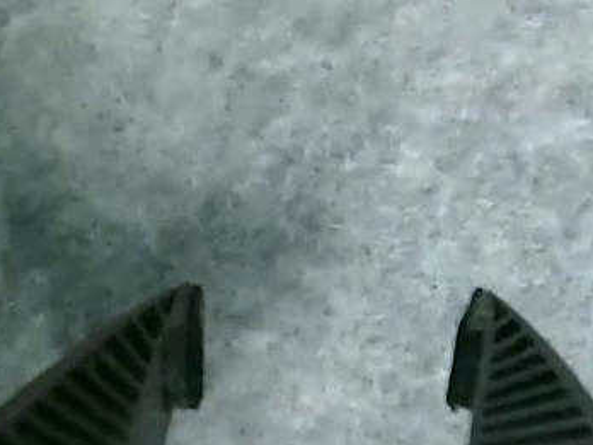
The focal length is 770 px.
### So how far away from us is point (133, 321) in this picture? A rough figure will do.
about 5 inches

### i need the depth for point (86, 57)
A rough figure will do.
about 7 inches

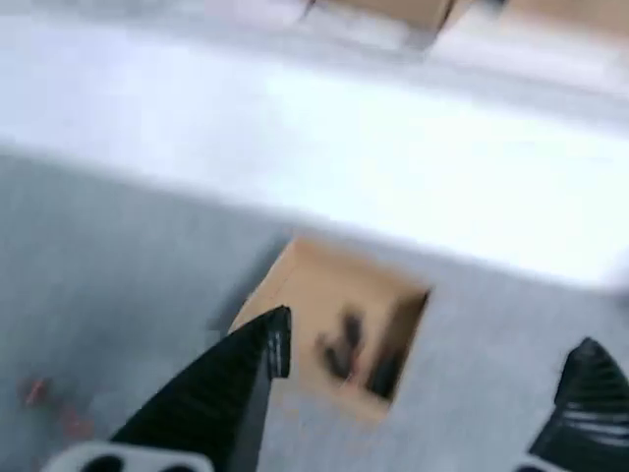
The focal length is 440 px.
### So how far away from us is point (263, 457) in this picture? A rough figure will do.
about 15 inches

### i need the depth for point (474, 321)
A rough figure will do.
about 19 inches

